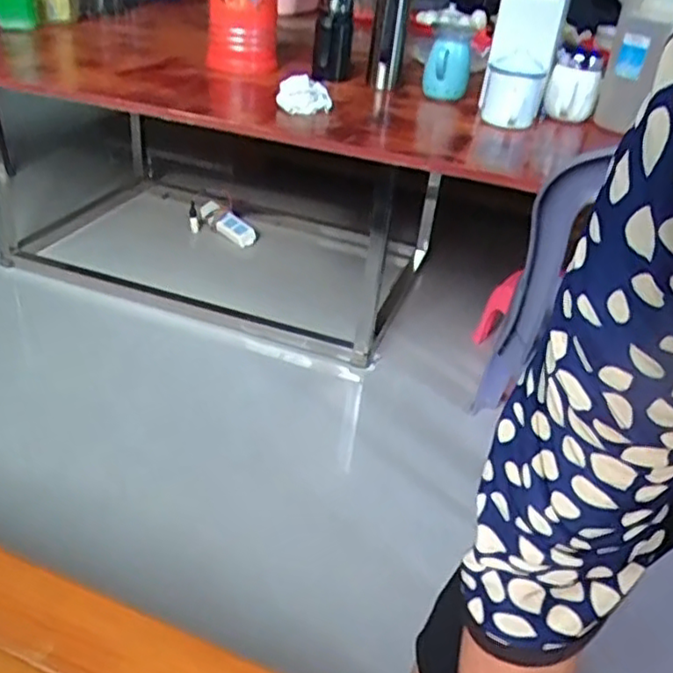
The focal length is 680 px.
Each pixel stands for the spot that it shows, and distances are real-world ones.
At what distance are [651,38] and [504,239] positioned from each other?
76.2 centimetres

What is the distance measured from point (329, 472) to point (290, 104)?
712 mm

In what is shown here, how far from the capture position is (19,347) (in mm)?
1359

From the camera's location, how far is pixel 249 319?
4.580 ft

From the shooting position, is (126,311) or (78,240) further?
(78,240)

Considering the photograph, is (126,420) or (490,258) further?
(490,258)

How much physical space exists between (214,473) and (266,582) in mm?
228

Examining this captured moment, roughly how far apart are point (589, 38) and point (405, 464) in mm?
1566

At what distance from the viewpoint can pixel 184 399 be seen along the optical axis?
4.363 feet

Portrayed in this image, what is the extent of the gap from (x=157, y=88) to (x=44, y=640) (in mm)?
867

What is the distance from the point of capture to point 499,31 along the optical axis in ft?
3.749

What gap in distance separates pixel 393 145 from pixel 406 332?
43.8 cm

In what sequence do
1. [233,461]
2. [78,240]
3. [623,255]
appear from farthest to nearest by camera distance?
[78,240] → [233,461] → [623,255]

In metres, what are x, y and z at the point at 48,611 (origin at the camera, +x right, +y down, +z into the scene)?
(-0.224, 0.215, 0.527)

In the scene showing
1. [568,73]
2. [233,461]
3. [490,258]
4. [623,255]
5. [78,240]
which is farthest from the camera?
[490,258]

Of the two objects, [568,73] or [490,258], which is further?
[490,258]

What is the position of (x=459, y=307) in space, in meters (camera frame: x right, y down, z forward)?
(0.294, -0.070, 1.614)

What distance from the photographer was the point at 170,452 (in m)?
1.294

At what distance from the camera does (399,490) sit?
1.405 m

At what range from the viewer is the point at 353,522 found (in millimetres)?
1363

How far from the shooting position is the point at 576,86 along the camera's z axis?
121.1 centimetres

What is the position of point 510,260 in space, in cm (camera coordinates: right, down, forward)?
(47.2, -20.7, 183.9)

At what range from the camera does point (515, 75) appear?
3.655 ft
